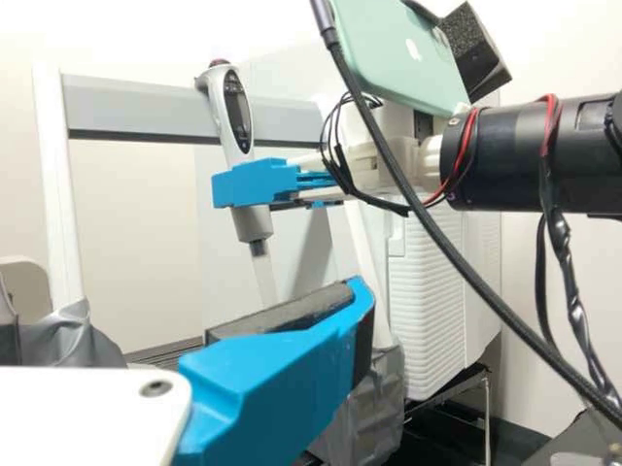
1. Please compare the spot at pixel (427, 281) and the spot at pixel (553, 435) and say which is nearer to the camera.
the spot at pixel (427, 281)
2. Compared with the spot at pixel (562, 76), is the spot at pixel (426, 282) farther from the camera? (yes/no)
no
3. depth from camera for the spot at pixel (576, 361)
698 mm
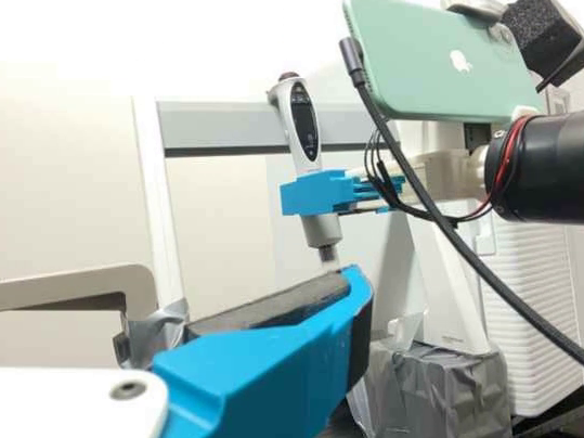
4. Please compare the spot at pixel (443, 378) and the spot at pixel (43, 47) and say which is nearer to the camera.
the spot at pixel (443, 378)
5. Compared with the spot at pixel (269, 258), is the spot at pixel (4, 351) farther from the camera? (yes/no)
no
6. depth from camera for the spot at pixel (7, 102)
805 mm
